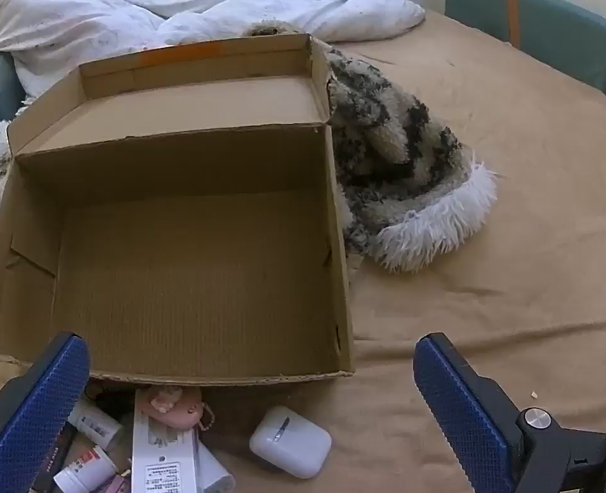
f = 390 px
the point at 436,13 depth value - 54.1 in
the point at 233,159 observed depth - 12.6 in
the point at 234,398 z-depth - 11.6 in
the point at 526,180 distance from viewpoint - 20.0 in
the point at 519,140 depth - 23.5 in
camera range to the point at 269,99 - 13.5 in
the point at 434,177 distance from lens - 16.4 in
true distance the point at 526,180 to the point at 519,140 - 5.3 in
